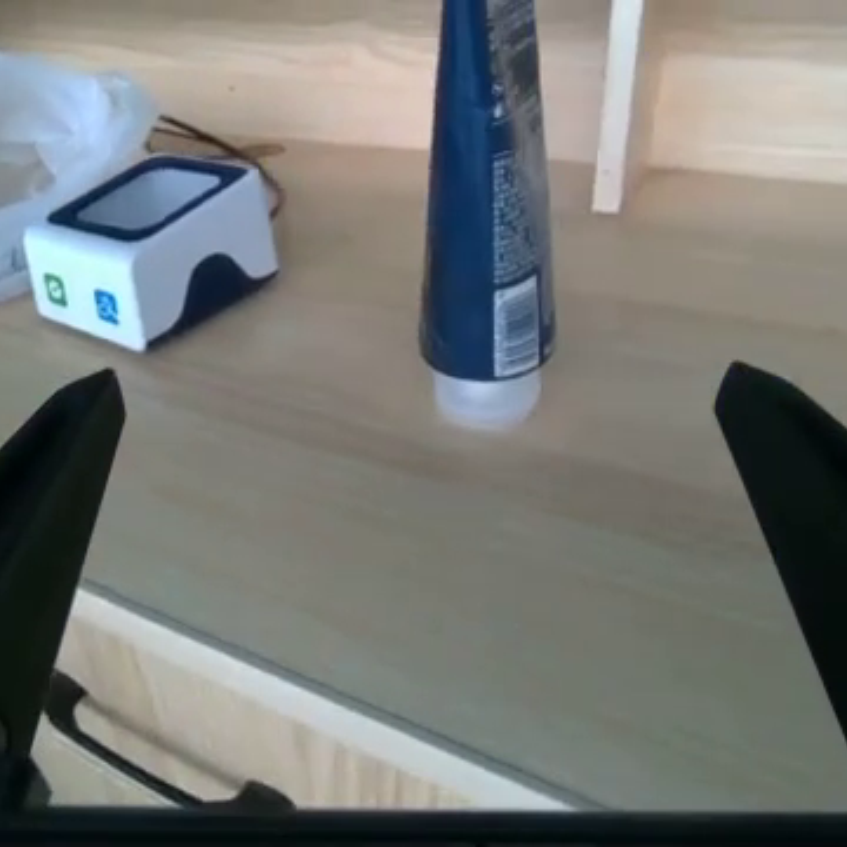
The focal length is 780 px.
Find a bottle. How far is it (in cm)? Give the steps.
Location: (490, 285)
Edge pixels: (429, 215), (549, 215)
Span in the image = 549 - 429 = 120 px
Real span ≈ 4.3 cm
Distance = focal length · real span / span in the image = 780 · 4.3 / 120 = 27.9 cm
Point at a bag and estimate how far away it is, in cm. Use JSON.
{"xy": [19, 130], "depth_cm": 64.0}
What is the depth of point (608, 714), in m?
0.231
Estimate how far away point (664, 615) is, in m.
0.255
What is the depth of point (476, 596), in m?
0.269
